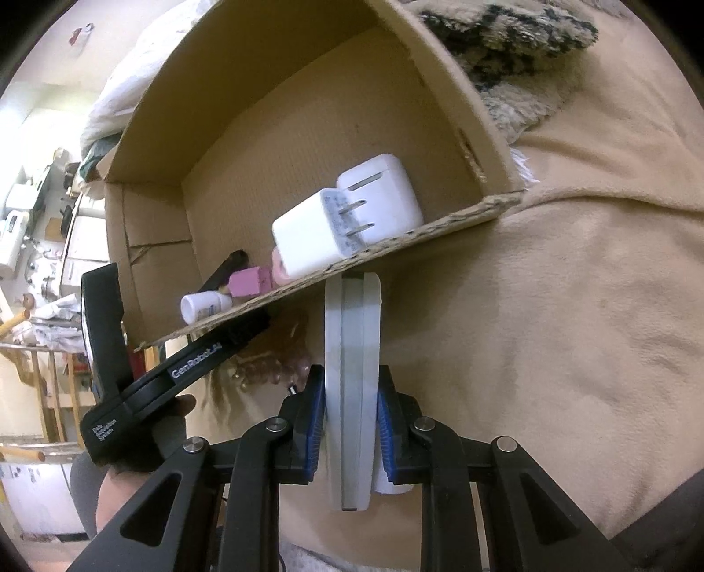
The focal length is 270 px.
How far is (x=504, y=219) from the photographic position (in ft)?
0.395

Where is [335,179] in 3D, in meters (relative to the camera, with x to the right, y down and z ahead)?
(-0.010, -0.086, 0.171)

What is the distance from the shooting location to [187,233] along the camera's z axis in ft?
0.860

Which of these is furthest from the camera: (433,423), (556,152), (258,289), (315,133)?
(258,289)

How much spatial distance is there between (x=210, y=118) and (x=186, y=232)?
0.438 feet

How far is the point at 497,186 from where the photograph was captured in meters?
0.061

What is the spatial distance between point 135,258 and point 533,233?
32.0 centimetres

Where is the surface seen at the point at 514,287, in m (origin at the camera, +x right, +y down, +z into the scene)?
(0.083, -0.009, 0.119)

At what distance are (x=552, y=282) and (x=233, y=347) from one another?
0.619 ft

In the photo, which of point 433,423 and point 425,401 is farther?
point 425,401

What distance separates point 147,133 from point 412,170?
0.750 ft

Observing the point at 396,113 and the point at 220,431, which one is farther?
the point at 220,431

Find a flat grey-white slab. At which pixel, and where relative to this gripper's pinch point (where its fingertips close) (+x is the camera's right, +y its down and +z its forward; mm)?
[352, 352], offset (0, -18, -27)

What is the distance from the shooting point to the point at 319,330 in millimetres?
185

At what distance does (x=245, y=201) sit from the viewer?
0.215 metres

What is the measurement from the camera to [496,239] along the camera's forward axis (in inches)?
4.88

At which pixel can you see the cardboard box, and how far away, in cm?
(145, 246), 21.5 cm

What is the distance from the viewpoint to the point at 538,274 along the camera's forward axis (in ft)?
0.366

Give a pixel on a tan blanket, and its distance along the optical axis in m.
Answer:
[572, 330], 0.100 m

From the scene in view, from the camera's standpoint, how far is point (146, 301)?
20.8cm
